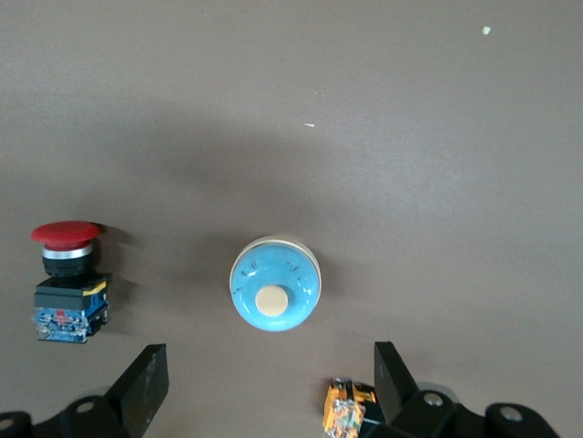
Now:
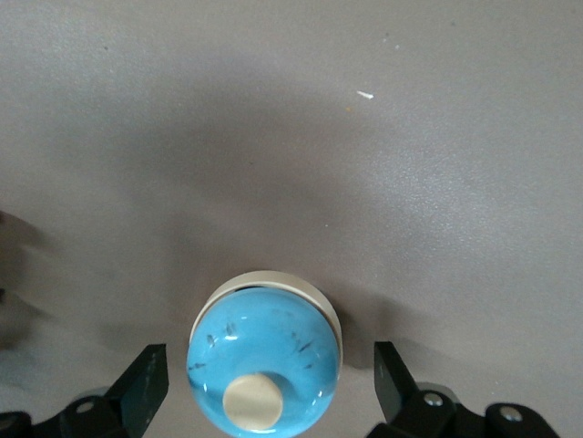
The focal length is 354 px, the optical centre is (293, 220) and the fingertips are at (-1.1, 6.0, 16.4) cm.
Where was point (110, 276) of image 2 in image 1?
[177, 253]
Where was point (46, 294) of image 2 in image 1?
[137, 272]
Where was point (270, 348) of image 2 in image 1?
[276, 271]
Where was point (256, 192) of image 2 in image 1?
[255, 190]
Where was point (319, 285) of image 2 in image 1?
[301, 240]
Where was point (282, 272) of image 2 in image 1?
[279, 235]
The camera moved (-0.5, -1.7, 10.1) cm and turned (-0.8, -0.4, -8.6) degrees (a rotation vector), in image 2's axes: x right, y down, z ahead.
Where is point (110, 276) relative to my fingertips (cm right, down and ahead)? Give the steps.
Match in image 1: (177, 253)
Lens distortion: small
With the camera's turn undone = (177, 253) rotated by (0.8, 0.4, 8.6) degrees = (177, 231)
Parallax in x = 177 − 110 = 67 px
Pixels from centre = 177 − 293 = -116 px
Depth = (focal length × move right − pixels from centre × move ahead) / parallax = (354 × (-0.5) − (-116) × 10.1) / 67 = (-177 − (-1171.6)) / 67 = 994.6 / 67 = 14.8 cm
Right of the camera = (x − centre x) × depth / focal length = (110 − 293) × 14.8 / 354 = -7.7 cm
Down from the camera = (y − centre y) × depth / focal length = (276 − 220) × 14.8 / 354 = 2.3 cm
From the fingertips = (right, down, depth) − fingertips = (-7.7, 2.3, 14.8) − (-1.1, 6.0, 16.4) = (-6.6, -3.7, -1.6) cm
Between the fingers? no
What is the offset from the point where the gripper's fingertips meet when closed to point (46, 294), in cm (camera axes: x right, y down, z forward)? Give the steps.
Match in image 1: (137, 272)
Lens distortion: small
With the camera's turn undone = (137, 272) rotated by (0.8, 0.4, 8.6) degrees = (135, 243)
Parallax in x = 135 − 46 = 89 px
Pixels from centre = 135 − 293 = -158 px
Depth = (focal length × move right − pixels from centre × move ahead) / parallax = (354 × (-0.5) − (-158) × 10.1) / 89 = (-177 − (-1595.8)) / 89 = 1418.8 / 89 = 15.9 cm
Right of the camera = (x − centre x) × depth / focal length = (46 − 293) × 15.9 / 354 = -11.1 cm
Down from the camera = (y − centre y) × depth / focal length = (294 − 220) × 15.9 / 354 = 3.3 cm
From the fingertips = (right, down, depth) − fingertips = (-11.1, 3.3, 15.9) − (-1.1, 6.0, 16.4) = (-10.0, -2.7, -0.5) cm
Between the fingers? no
